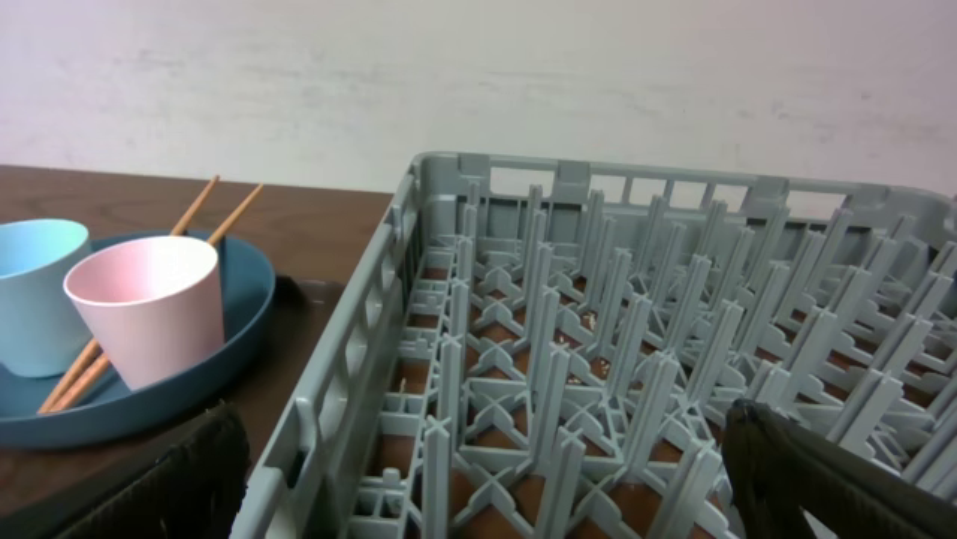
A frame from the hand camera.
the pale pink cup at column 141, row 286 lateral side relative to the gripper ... Left
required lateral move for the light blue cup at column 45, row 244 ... Left
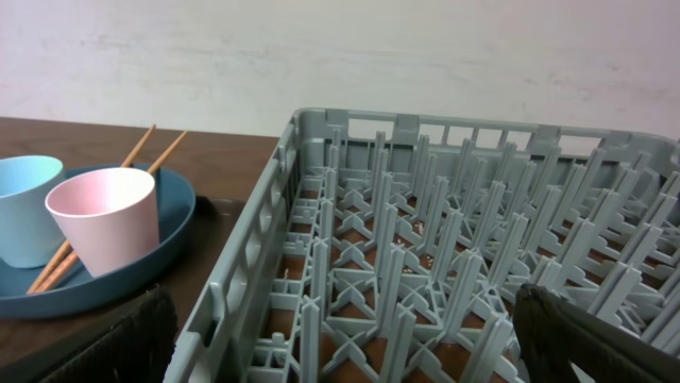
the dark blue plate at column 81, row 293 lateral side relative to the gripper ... Left
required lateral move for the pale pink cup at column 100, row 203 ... Left
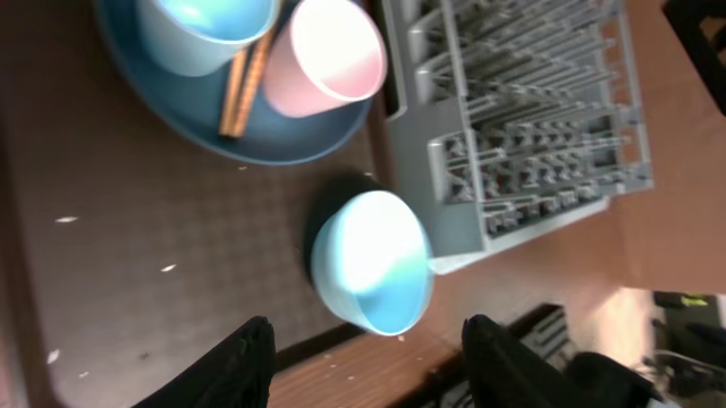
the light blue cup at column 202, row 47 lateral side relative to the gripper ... Left
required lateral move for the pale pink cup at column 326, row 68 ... Left
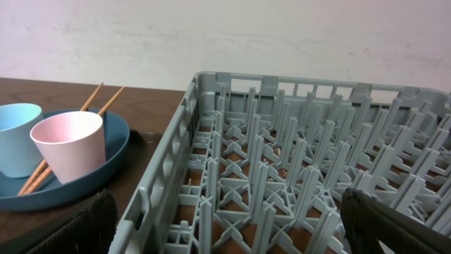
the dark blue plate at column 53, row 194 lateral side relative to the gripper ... Left
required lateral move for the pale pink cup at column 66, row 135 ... Left
